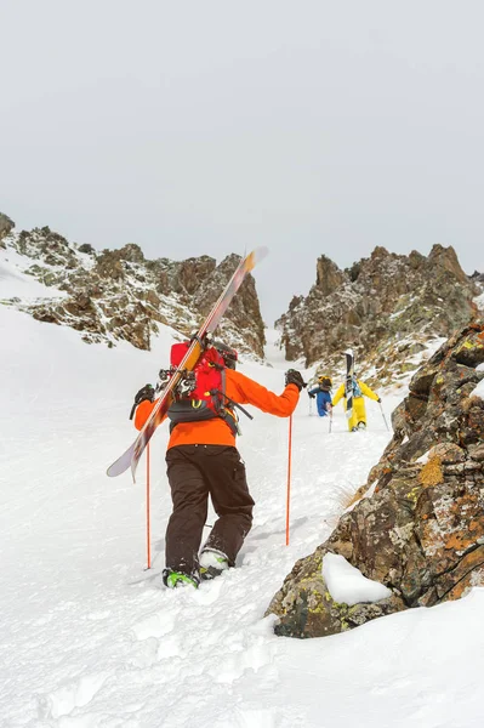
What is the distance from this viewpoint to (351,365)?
14422mm

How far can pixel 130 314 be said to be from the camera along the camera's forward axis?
4197 cm

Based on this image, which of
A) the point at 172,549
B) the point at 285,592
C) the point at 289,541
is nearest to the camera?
the point at 285,592

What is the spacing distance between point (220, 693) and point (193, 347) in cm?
325

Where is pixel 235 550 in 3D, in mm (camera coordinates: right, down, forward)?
(-55, 1683, 4020)

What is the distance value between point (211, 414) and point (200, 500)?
83 centimetres

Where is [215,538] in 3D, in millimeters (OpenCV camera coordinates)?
(-243, 1582, 4043)

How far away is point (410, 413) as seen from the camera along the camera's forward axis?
5.04m

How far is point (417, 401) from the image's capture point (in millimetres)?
5043

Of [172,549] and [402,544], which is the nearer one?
[402,544]

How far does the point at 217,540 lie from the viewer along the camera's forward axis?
4.01 metres

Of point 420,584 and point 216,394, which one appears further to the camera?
point 216,394

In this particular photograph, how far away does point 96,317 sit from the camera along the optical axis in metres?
36.8

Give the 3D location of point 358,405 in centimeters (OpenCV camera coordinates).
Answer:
(319, 114, 1216)

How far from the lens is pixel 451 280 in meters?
38.8

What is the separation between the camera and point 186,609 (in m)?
3.12

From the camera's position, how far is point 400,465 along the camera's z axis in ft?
11.4

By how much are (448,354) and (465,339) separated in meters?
0.29

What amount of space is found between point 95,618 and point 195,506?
1.21 meters

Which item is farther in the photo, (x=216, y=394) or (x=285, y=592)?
(x=216, y=394)

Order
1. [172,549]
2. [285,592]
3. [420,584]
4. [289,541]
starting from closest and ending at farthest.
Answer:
[420,584], [285,592], [172,549], [289,541]

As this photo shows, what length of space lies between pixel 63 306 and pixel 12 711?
3651 cm

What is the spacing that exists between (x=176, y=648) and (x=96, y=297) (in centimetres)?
4304
